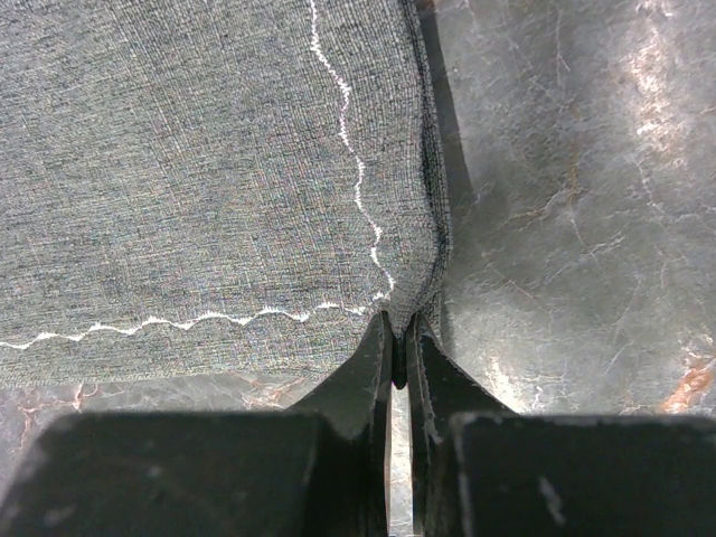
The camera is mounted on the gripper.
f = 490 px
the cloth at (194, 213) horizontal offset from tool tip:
left by 0.069 meters
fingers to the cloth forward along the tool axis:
0.034 meters
